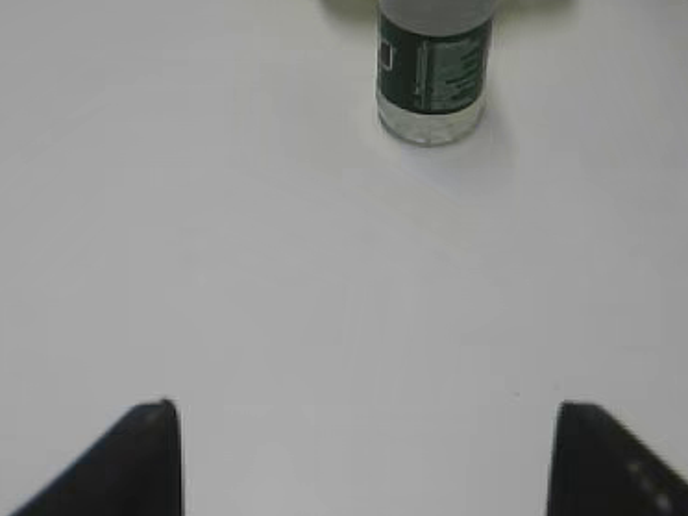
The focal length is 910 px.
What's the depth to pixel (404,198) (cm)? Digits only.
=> 46.7
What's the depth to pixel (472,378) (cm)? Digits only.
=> 40.0
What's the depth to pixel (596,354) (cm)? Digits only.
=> 40.8
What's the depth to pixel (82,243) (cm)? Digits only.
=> 45.0
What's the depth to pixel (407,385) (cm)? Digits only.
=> 39.8
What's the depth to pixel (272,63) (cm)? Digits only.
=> 53.5
